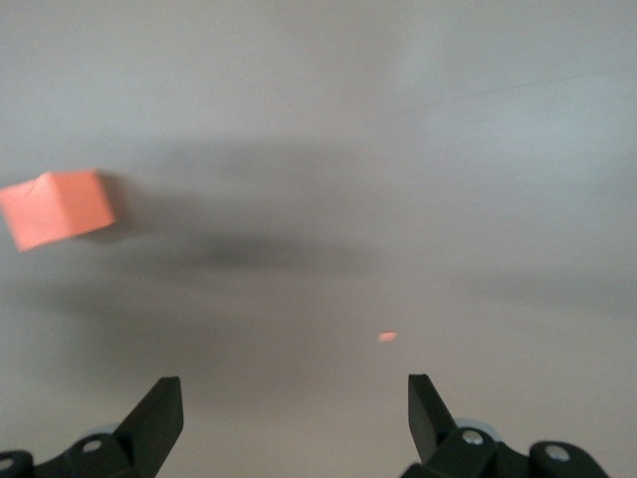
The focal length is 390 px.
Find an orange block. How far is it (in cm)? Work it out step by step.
Position in the image: (52, 208)
Opposite edges: (46, 174), (66, 237)
Size in the image = √((66 − 46)² + (237 − 174)²) = 66 px
True size ≈ 6.2 cm
Distance from the camera = focal length × true size ÷ size in the image = 390 × 6.2 ÷ 66 = 36.6 cm
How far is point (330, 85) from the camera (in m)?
0.351
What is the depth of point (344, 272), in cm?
39.4
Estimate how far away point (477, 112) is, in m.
0.339
